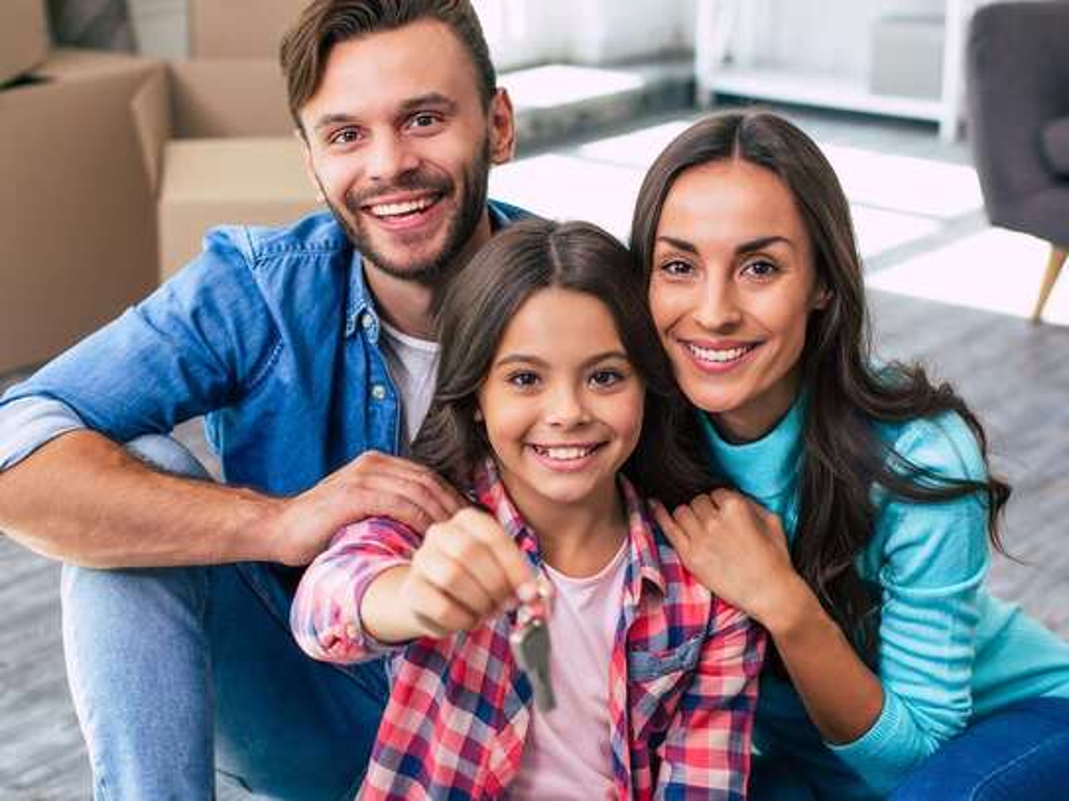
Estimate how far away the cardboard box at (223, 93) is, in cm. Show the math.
Edges: (172, 99), (286, 97)
Actual size ~ 24.9 cm
Size in pixels = sqrt((286 - 172)**2 + (99 - 97)**2) = 114 px
Focal length ~ 1560 px
Distance from the camera = focal length * actual size / size in pixels = 1560 * 24.9 / 114 = 340.7 cm
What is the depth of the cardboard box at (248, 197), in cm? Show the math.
Edges: (158, 205), (318, 205)
Actual size ~ 30.7 cm
Size in pixels = 318 - 158 = 160 px
Distance from the camera = focal length * actual size / size in pixels = 1560 * 30.7 / 160 = 299.3 cm
